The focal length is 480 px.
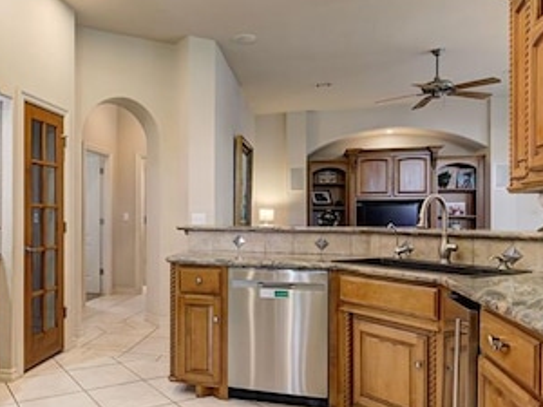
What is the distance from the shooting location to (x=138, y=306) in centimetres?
566

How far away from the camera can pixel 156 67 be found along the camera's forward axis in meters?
4.75

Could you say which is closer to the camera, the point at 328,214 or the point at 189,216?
the point at 189,216

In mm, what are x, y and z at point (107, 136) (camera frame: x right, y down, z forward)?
(-2329, -949, 6462)

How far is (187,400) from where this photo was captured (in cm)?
289

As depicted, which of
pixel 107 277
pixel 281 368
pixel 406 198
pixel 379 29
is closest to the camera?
pixel 281 368

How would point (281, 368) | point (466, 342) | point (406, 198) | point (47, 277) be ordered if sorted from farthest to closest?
point (406, 198)
point (47, 277)
point (281, 368)
point (466, 342)

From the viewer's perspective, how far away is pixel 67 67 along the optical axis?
3764 millimetres

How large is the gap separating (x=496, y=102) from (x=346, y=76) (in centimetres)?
276

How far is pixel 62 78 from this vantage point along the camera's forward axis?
3.67m

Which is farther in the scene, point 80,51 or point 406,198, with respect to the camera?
point 406,198

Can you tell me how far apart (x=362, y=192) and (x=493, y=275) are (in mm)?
6033

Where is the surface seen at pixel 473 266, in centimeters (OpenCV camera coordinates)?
(103, 35, 293)

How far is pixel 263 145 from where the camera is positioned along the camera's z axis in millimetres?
8621

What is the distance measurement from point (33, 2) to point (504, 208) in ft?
24.0

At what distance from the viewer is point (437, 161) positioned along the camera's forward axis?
28.3ft

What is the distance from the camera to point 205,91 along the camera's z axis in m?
4.82

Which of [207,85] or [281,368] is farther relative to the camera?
[207,85]

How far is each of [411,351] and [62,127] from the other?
294cm

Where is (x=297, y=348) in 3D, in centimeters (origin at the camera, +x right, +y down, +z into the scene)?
(12, 86, 294)

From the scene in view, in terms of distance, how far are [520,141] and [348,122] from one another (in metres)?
6.16

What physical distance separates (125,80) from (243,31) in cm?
123

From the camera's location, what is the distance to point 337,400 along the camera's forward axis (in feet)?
9.50
